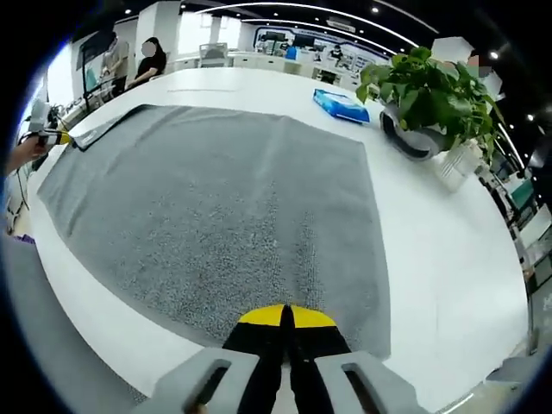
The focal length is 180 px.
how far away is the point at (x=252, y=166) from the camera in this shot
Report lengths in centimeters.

19.8 centimeters

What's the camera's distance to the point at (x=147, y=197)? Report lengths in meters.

0.146 meters

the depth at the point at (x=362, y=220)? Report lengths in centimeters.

18.0 centimeters

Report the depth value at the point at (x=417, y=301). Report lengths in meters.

0.132 meters

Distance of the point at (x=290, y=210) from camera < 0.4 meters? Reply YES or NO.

YES

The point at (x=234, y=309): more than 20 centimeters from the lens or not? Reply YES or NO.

NO

